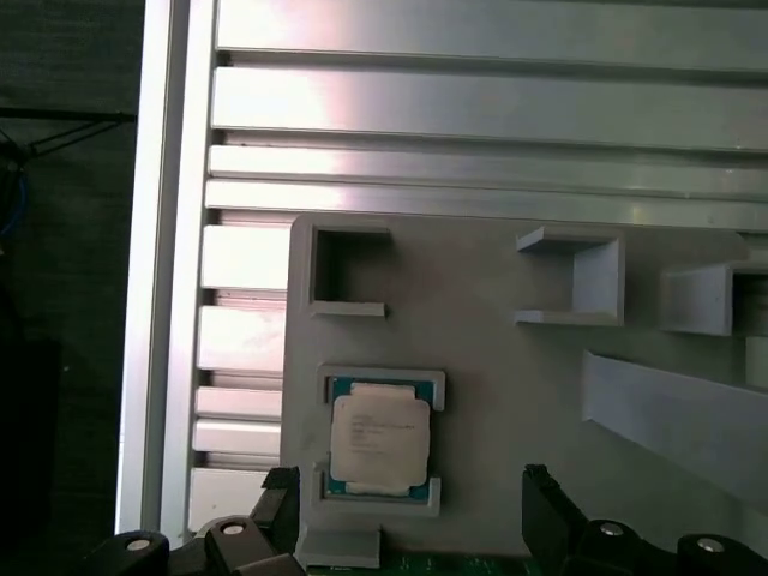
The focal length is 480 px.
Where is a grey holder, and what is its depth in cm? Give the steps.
Pixel: (718, 299)
Edge pixels: (714, 265), (714, 334)
Size in the image = 334 - 265 = 69 px
Real size ≈ 2.7 cm
Depth = focal length * real size / size in the image = 480 * 2.7 / 69 = 18.8 cm
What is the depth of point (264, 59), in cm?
24.0
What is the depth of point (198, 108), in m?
0.24
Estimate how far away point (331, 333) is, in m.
0.23
